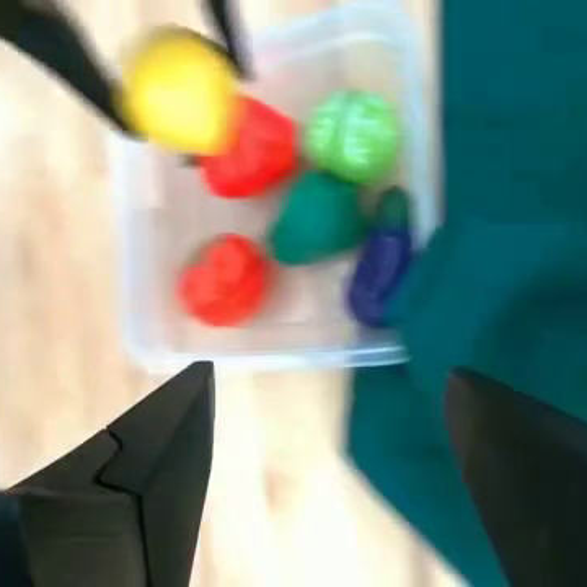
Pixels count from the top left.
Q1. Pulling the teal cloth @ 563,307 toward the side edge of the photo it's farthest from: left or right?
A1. left

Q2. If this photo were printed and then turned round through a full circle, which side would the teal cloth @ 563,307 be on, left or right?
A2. right

